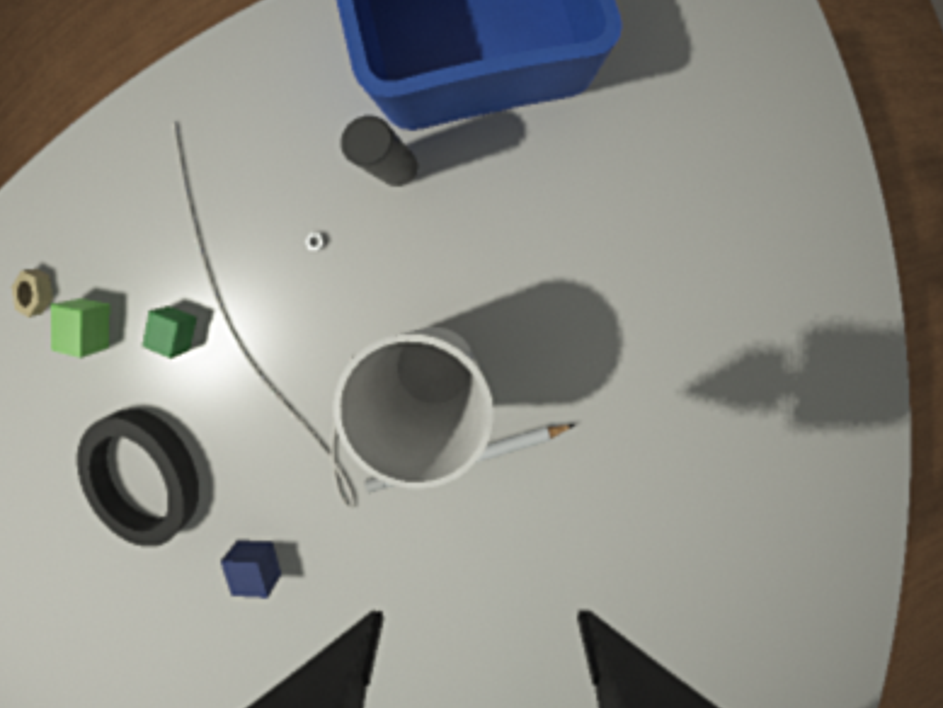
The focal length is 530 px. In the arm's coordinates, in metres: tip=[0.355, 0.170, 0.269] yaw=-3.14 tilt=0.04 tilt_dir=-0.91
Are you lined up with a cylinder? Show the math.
Cylinder: at (379, 149)
Spot straight below the gripper: (486, 427)
Offset right in the image ≈ -0.046 m
Offset up in the image ≈ 0.153 m
Image right, in the arm's axes = (cos(yaw), sin(yaw)) = (cos(-3.14), sin(-3.14)) = (-1.000, -0.002)
Image up, in the arm's axes = (-sin(yaw), cos(yaw)) = (0.002, -1.000)
Move = offset right × image right + offset up × image up = -0.046 × (-1.000, -0.002) + 0.153 × (0.002, -1.000) = (0.046, -0.153) m
Goal = tip + move = (0.355, 0.170) + (0.046, -0.153) = (0.401, 0.017) m
Distance to move = √(0.046² + (-0.153)²) = 0.160 m
Lined up (within 0.02 m)? 0.160 ≥ 0.02, so no
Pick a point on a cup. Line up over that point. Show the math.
Cup: at (415, 408)
Spot straight below the gripper: (486, 427)
Offset right in the image ≈ -0.041 m
Offset up in the image ≈ 0.017 m
Image right, in the arm's axes = (cos(yaw), sin(yaw)) = (cos(-3.14), sin(-3.14)) = (-1.000, -0.002)
Image up, in the arm's axes = (-sin(yaw), cos(yaw)) = (0.002, -1.000)
Move = offset right × image right + offset up × image up = -0.041 × (-1.000, -0.002) + 0.017 × (0.002, -1.000) = (0.041, -0.017) m
Goal = tip + move = (0.355, 0.170) + (0.041, -0.017) = (0.396, 0.153) m
Distance to move = √(0.041² + (-0.017)²) = 0.044 m
Lined up before the move (within 0.02 m)? 0.044 ≥ 0.02, so no
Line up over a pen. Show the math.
Pen: at (495, 449)
Spot straight below the gripper: (486, 427)
Offset right in the image ≈ 0.006 m
Offset up in the image ≈ -0.011 m
Image right, in the arm's axes = (cos(yaw), sin(yaw)) = (cos(-3.14), sin(-3.14)) = (-1.000, -0.002)
Image up, in the arm's axes = (-sin(yaw), cos(yaw)) = (0.002, -1.000)
Move = offset right × image right + offset up × image up = 0.006 × (-1.000, -0.002) + (-0.011) × (0.002, -1.000) = (-0.006, 0.011) m
Goal = tip + move = (0.355, 0.170) + (-0.006, 0.011) = (0.349, 0.181) m
Distance to move = √((-0.006)² + 0.011²) = 0.013 m
Lined up before the move (within 0.02 m)? 0.013 < 0.02, so yes
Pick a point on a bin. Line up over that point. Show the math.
Bin: at (469, 20)
Spot straight below the gripper: (486, 427)
Offset right in the image ≈ -0.010 m
Offset up in the image ≈ 0.250 m
Image right, in the arm's axes = (cos(yaw), sin(yaw)) = (cos(-3.14), sin(-3.14)) = (-1.000, -0.002)
Image up, in the arm's axes = (-sin(yaw), cos(yaw)) = (0.002, -1.000)
Move = offset right × image right + offset up × image up = -0.010 × (-1.000, -0.002) + 0.250 × (0.002, -1.000) = (0.011, -0.250) m
Goal = tip + move = (0.355, 0.170) + (0.011, -0.250) = (0.366, -0.080) m
Distance to move = √(0.011² + (-0.250)²) = 0.250 m
Lined up before the move (within 0.02 m)? 0.250 ≥ 0.02, so no
